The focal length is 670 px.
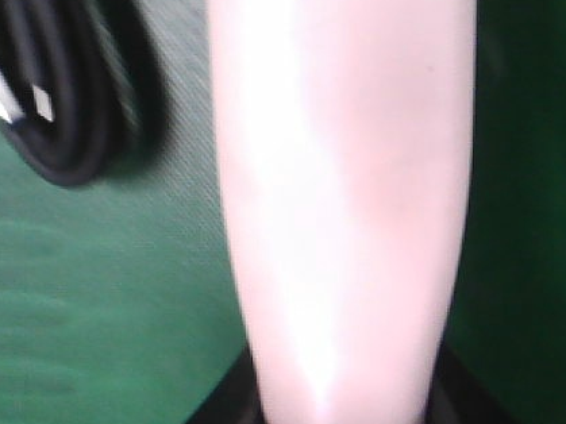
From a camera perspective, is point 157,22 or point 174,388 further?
point 174,388

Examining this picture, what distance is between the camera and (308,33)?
8.2 cm

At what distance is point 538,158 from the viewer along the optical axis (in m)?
0.150

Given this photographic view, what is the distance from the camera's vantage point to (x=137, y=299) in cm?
18.7

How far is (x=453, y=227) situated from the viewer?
9.1 centimetres

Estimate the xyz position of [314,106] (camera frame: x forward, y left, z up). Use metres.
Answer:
(0.084, -0.004, 0.013)

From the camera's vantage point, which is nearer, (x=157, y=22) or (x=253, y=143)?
(x=253, y=143)

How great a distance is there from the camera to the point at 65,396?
0.198 metres

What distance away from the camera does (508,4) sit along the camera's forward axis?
0.469ft

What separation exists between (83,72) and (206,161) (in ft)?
0.120

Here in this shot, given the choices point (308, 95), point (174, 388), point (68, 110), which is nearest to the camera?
point (308, 95)

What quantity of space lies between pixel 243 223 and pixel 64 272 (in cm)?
11.3

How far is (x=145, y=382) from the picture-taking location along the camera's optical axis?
19.2 centimetres

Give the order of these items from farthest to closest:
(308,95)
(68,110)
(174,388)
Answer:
(174,388) > (68,110) > (308,95)

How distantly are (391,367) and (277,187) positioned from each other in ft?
0.096

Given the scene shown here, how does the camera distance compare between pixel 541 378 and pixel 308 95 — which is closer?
pixel 308 95

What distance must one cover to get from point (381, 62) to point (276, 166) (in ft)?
0.062

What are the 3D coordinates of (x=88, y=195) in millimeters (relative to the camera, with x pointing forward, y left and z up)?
(183, 51, 4)

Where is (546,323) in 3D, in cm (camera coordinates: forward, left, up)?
(15.8, -6.4, -2.7)

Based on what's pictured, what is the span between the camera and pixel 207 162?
17.2 centimetres

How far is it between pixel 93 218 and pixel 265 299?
105 mm

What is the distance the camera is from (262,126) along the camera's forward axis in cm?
8.6

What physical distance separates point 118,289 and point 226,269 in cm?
3.1
